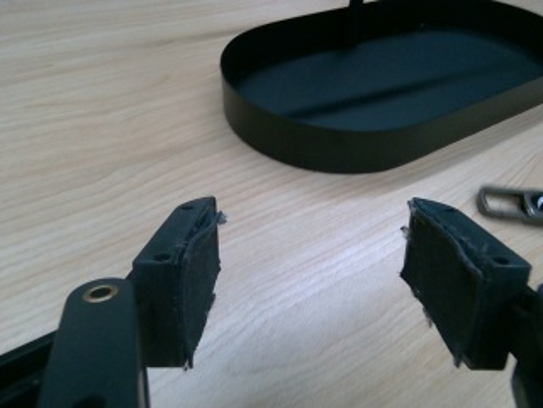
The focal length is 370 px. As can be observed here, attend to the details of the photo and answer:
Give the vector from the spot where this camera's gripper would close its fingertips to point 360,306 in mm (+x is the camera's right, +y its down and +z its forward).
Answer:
(26, 35, 40)

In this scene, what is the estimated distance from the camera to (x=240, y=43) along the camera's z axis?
0.265 m

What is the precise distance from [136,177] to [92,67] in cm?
14.6

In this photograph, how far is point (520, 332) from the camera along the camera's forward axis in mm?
67

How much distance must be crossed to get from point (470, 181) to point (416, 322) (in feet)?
0.336

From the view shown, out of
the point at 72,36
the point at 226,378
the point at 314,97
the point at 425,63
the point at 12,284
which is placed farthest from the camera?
the point at 72,36

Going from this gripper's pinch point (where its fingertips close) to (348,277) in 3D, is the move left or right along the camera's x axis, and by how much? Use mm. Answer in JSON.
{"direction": "right", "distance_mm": 23}

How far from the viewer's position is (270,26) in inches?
10.97

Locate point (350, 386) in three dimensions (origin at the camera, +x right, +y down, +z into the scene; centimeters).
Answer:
(2.9, 6.6, 13.2)

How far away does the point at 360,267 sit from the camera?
0.167 m

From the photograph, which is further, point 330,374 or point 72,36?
point 72,36

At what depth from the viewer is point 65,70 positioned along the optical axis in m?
0.289

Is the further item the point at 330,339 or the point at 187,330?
the point at 330,339

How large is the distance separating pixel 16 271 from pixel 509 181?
25.8 cm

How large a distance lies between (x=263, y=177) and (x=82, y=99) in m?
0.150

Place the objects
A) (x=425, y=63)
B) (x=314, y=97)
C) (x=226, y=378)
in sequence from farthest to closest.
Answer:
(x=425, y=63), (x=314, y=97), (x=226, y=378)

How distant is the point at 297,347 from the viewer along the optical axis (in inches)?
5.57

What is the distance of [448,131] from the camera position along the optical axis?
21.9 centimetres

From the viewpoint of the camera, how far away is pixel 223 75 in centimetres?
22.3

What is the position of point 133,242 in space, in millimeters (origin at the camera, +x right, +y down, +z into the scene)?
(-65, 18, 174)

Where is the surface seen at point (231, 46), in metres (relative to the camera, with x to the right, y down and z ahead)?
(-0.027, -0.109, 0.255)

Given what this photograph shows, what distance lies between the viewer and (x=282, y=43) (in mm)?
294

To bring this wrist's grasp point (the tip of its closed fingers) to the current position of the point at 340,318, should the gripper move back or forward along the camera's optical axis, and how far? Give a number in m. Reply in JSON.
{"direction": "forward", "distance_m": 0.036}

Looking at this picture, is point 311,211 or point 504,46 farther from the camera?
point 504,46

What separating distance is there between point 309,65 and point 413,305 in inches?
8.34

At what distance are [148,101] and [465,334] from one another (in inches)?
9.67

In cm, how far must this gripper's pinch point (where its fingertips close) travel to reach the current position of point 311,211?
7.7
